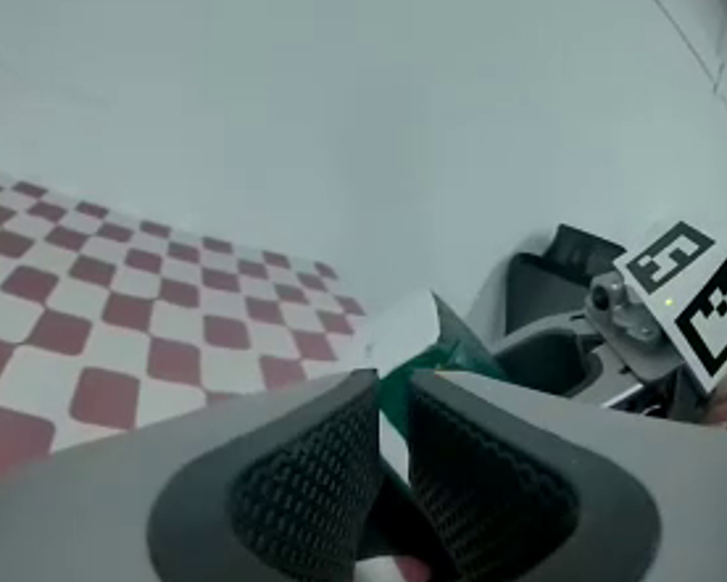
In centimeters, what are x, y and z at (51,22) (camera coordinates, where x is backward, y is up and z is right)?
(-55.6, 47.7, -64.0)

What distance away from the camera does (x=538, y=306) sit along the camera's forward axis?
1247 mm

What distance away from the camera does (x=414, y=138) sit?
0.96m

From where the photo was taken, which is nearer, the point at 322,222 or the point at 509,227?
the point at 322,222

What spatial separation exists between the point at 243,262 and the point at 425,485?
792 mm

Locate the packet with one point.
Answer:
[446, 346]

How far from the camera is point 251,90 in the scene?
771 millimetres

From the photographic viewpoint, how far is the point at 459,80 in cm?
92.6

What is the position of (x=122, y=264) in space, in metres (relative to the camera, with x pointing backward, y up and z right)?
(-0.620, 0.026, -0.398)

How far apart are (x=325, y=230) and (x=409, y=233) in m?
0.24

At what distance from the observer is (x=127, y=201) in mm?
791

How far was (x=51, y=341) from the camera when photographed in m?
0.41

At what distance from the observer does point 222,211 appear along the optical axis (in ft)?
2.89

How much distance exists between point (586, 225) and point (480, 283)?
1.684ft

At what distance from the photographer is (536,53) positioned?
968 mm

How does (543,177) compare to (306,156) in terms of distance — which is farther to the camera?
(543,177)

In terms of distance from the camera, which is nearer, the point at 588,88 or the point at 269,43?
the point at 269,43

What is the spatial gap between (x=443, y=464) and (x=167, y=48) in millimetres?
879
